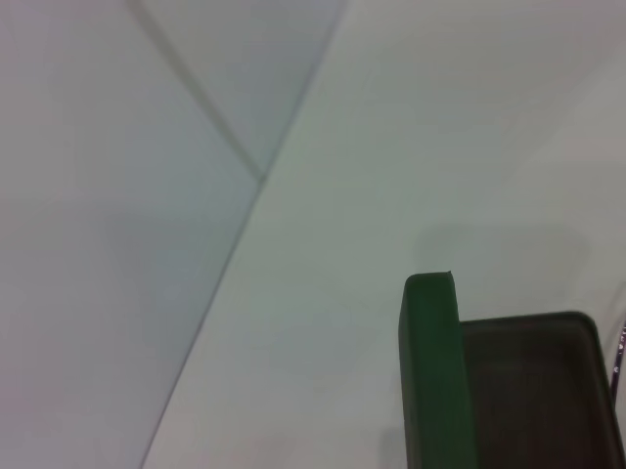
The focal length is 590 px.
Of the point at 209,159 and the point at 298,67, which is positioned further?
the point at 298,67

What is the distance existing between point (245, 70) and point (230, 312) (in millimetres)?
193

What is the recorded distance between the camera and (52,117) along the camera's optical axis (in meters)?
0.331

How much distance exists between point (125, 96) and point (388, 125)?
231mm

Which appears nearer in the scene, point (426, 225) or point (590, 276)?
point (590, 276)

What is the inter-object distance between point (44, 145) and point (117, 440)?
20.0 cm

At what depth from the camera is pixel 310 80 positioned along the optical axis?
563 mm

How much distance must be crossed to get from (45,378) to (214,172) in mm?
190

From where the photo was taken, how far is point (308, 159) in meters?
0.529

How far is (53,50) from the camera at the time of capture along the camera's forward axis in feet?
1.073

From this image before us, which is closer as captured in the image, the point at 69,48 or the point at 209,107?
the point at 69,48

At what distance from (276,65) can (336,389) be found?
0.909 feet

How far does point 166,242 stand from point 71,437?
13.8 centimetres

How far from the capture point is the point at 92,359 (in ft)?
1.228

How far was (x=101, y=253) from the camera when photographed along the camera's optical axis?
0.371m

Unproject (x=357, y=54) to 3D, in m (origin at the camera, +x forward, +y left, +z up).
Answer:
(0.583, -0.050, 0.180)

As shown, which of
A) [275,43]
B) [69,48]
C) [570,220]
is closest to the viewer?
[69,48]

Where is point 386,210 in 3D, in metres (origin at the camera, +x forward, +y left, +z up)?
(0.465, -0.063, 0.021)

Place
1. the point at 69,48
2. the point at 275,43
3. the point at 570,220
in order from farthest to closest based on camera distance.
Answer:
the point at 275,43 > the point at 570,220 > the point at 69,48

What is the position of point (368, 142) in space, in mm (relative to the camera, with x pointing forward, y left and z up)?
(514, -53, 83)

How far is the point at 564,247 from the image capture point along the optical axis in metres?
0.390

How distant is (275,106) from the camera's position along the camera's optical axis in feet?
1.699

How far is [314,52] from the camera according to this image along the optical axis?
0.561m
